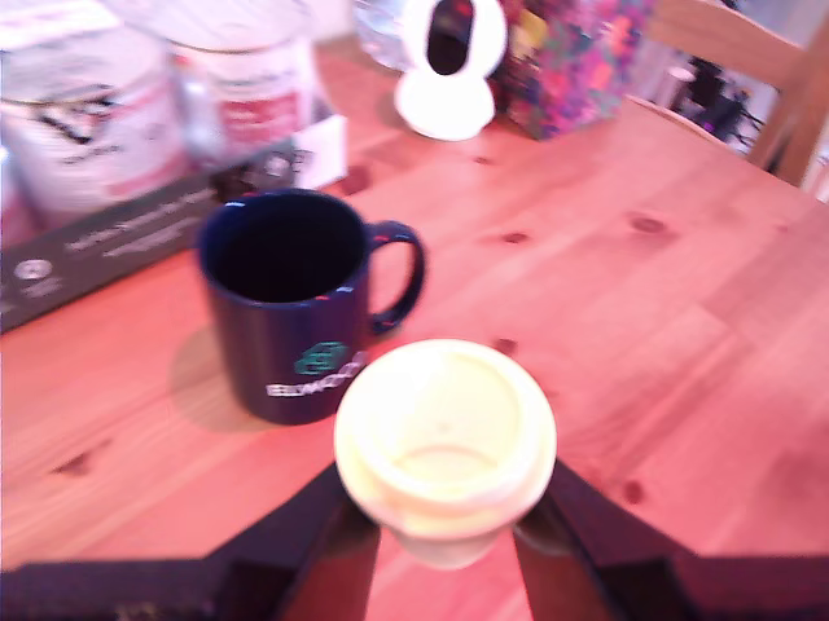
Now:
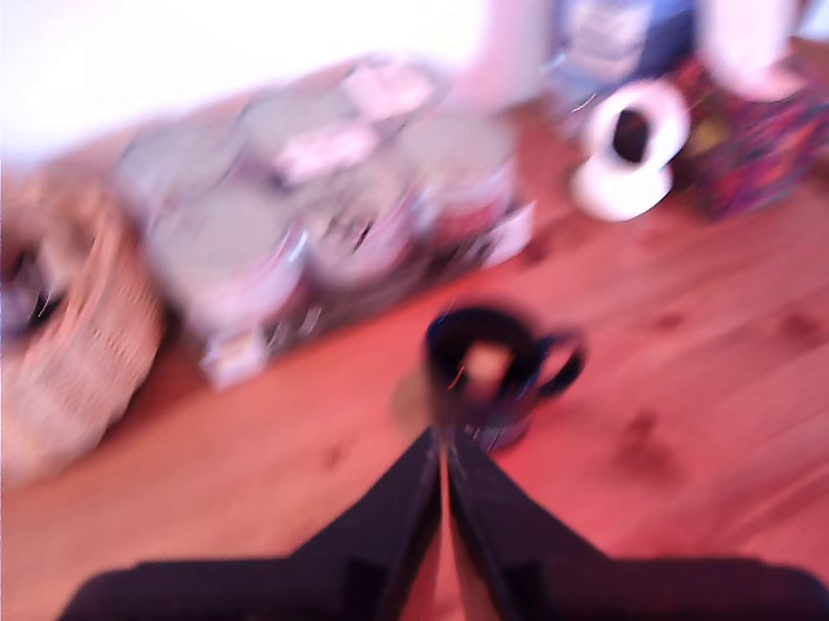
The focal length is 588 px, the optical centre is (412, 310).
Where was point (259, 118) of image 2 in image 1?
out of view
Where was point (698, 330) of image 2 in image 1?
[548, 241]
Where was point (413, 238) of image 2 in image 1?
[186, 149]
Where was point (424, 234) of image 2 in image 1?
[201, 143]
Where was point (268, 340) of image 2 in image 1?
out of view
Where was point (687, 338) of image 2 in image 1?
[537, 250]
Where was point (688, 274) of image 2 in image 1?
[527, 189]
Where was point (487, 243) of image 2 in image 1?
[292, 161]
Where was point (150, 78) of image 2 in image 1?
out of view
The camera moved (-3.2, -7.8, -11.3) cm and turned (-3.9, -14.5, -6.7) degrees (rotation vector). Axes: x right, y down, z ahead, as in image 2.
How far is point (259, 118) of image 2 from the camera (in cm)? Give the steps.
Same point in image 1: out of view, so can't triangulate
Depth ≈ 51.0 cm
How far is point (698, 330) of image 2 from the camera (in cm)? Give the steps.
Same point in image 1: (548, 241)
Lens distortion: small
Corrected for the turn = (548, 241) rotated by (3.9, 14.5, 6.7) degrees = (731, 218)
Disparity in y = 218 - 330 = -112 px
Pixels from centre = 218 - 310 = -92 px
Depth = (focal length × move down - pixels from centre × move ahead) / disparity = (588 × (-7.8) - (-92) × (-11.3)) / (-112) = (-4586.4 - 1039.6) / (-112) = -5626 / (-112) = 50.2 cm
